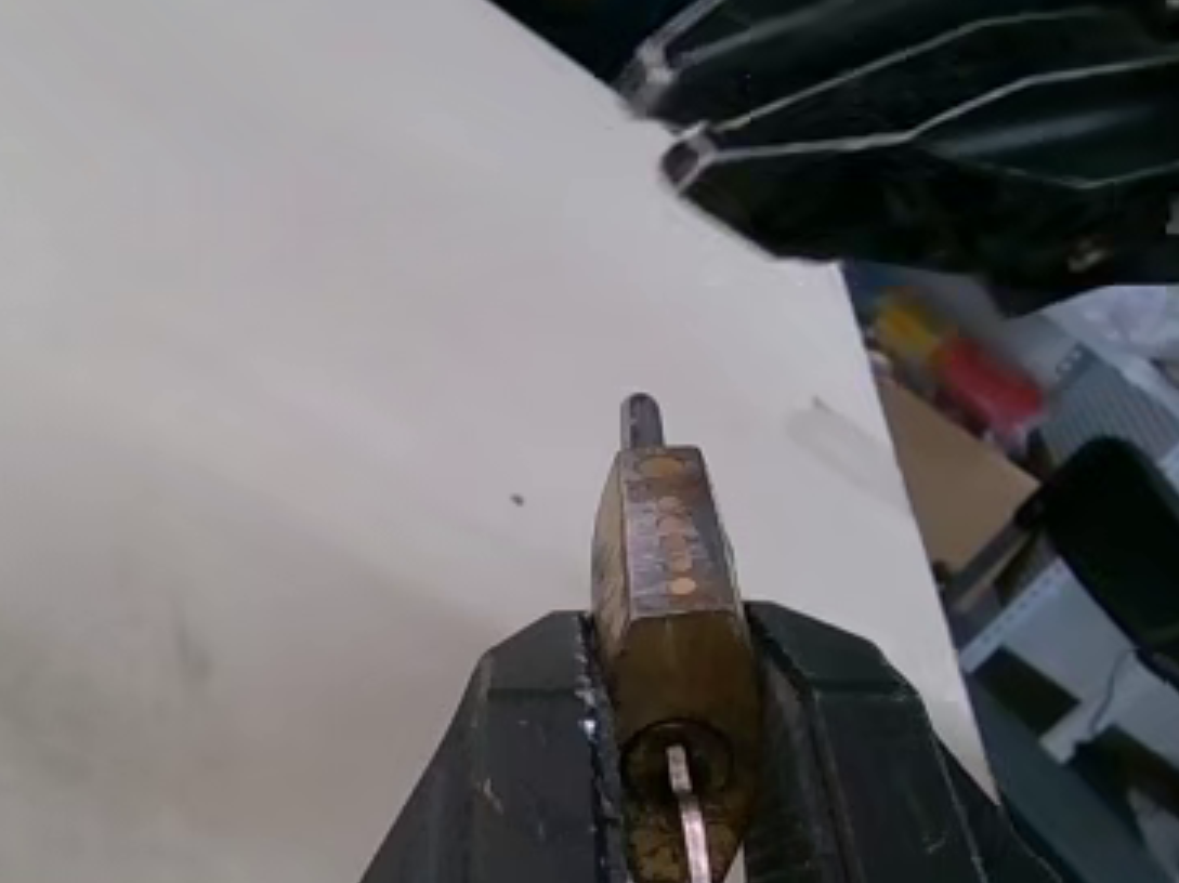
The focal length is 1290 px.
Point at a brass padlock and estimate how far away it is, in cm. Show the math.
Pixel: (667, 621)
Edges: (599, 655), (747, 633)
Apparent size = √((747 − 599)² + (655 − 633)²) = 150 px
True size ≈ 1.0 cm
Distance from the camera = focal length × true size / apparent size = 1290 × 1.0 / 150 = 8.6 cm
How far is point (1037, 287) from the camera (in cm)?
14.0
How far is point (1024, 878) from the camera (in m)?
0.072
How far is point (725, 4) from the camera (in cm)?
11.0
